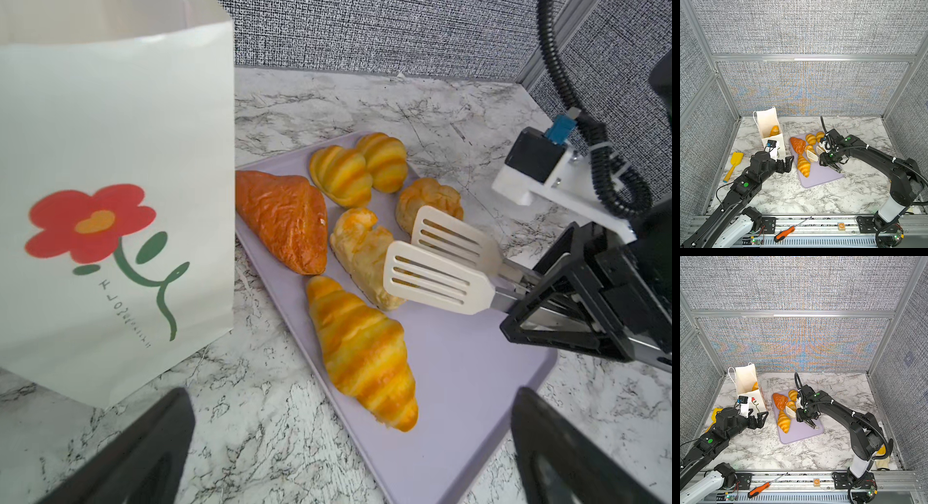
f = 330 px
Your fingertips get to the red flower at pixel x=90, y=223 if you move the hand 9.1 centimeters to the left, 3.5 centimeters up and 4.3 centimeters forward.
